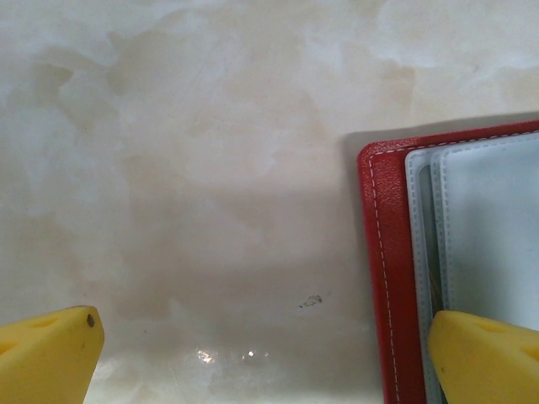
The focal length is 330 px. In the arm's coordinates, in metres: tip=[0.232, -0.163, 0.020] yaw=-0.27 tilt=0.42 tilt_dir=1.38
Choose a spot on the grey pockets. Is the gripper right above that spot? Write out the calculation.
Grey pockets: at (488, 227)
Spot straight below the gripper: (267, 311)
Offset right in the image ≈ 0.062 m
Offset up in the image ≈ 0.028 m
Image right, in the arm's axes = (cos(yaw), sin(yaw)) = (cos(-0.27), sin(-0.27)) = (0.964, -0.267)
Image up, in the arm's axes = (-sin(yaw), cos(yaw)) = (0.267, 0.964)
Move = offset right × image right + offset up × image up = 0.062 × (0.964, -0.267) + 0.028 × (0.267, 0.964) = (0.067, 0.010) m
Goal = tip + move = (0.232, -0.163) + (0.067, 0.010) = (0.299, -0.153) m
Length of the move = √(0.067² + 0.010²) = 0.068 m
Lined up (within 0.02 m)? 0.068 ≥ 0.02, so no
